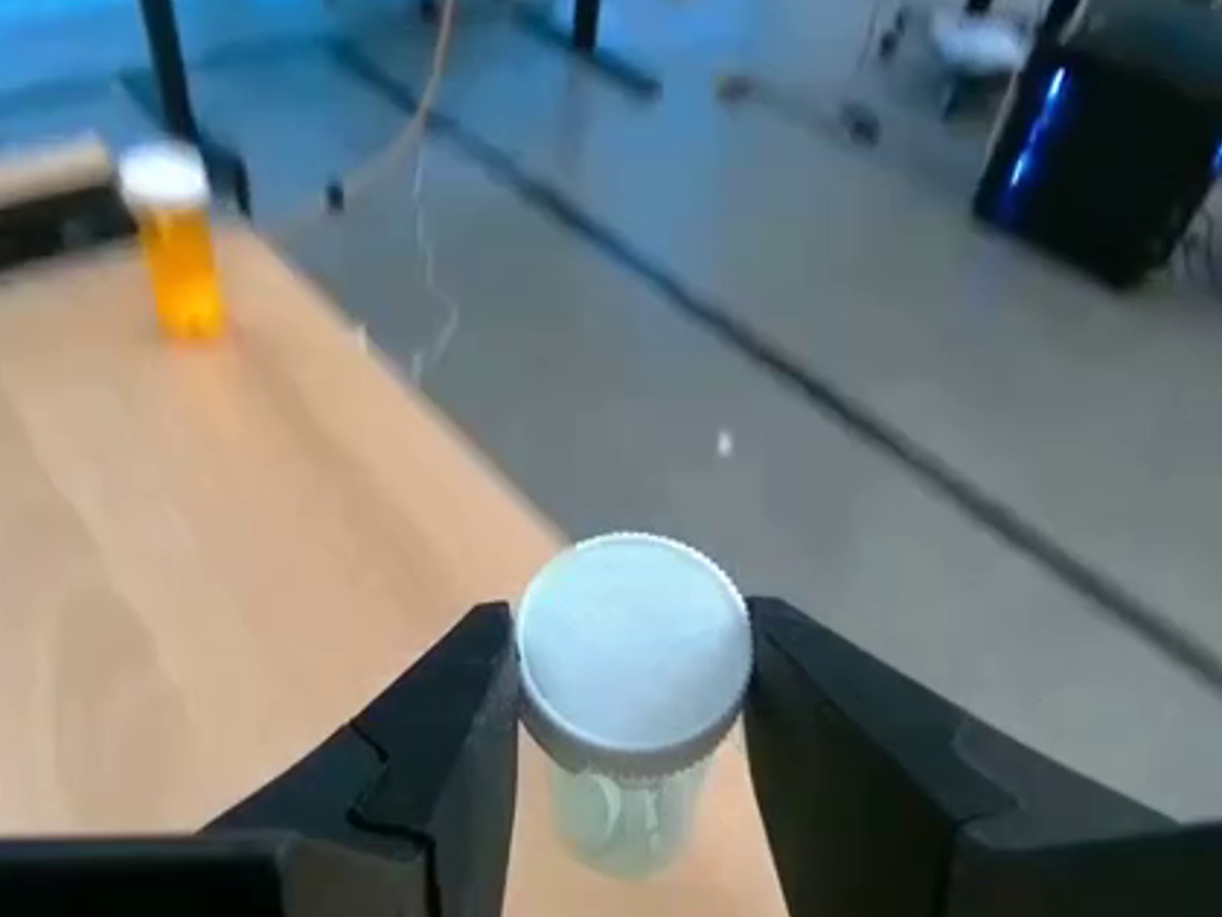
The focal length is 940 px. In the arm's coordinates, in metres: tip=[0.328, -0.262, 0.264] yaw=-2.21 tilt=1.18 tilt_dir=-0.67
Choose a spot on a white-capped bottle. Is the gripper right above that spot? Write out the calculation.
White-capped bottle: pixel (629, 682)
Going straight down, the gripper lands at: (640, 642)
Gap right in the picture ≈ -0.003 m
Gap up in the picture ≈ -0.010 m
Picture right, in the arm's axes = (cos(yaw), sin(yaw)) = (cos(-2.21), sin(-2.21)) = (-0.597, -0.803)
Picture up, in the arm's axes = (-sin(yaw), cos(yaw)) = (0.803, -0.597)
Move = gap right × picture right + gap up × picture up = -0.003 × (-0.597, -0.803) + (-0.010) × (0.803, -0.597) = (-0.006, 0.008) m
Target = tip + move = (0.328, -0.262) + (-0.006, 0.008) = (0.322, -0.254) m
Distance to move = √((-0.006)² + 0.008²) = 0.010 m
Lined up (within 0.02 m)? 0.010 < 0.02, so yes
